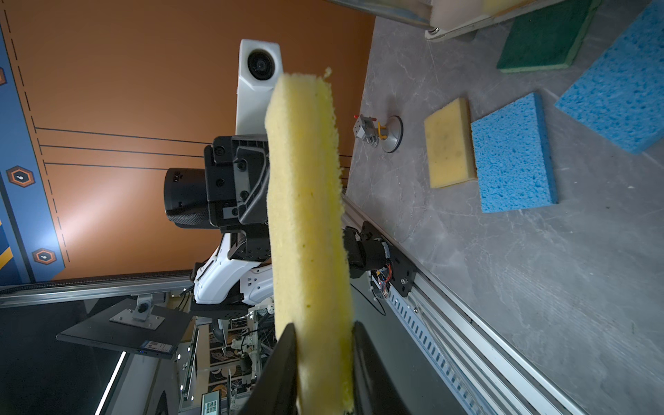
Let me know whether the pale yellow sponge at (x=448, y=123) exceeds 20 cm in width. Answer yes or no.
No
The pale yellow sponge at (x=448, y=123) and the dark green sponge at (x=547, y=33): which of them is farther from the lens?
Looks like the pale yellow sponge.
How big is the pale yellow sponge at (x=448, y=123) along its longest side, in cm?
11.4 cm or so.
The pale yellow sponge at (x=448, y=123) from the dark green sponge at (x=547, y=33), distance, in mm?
Best guess: 132 mm.
